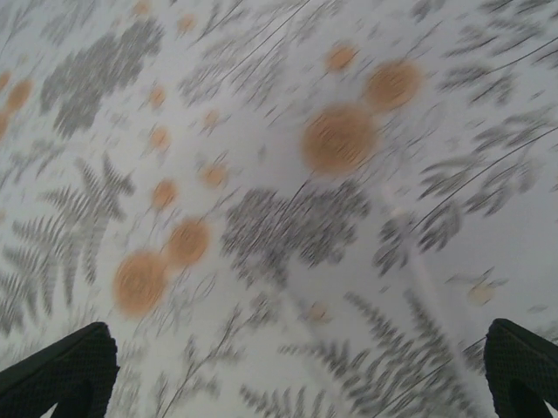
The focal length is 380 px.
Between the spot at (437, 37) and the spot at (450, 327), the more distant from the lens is the spot at (437, 37).
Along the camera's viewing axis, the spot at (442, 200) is 6.8 inches out.
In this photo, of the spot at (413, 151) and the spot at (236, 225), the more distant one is the spot at (236, 225).
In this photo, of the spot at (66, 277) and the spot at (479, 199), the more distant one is the spot at (66, 277).
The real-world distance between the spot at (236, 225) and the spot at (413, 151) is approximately 4.1 inches.
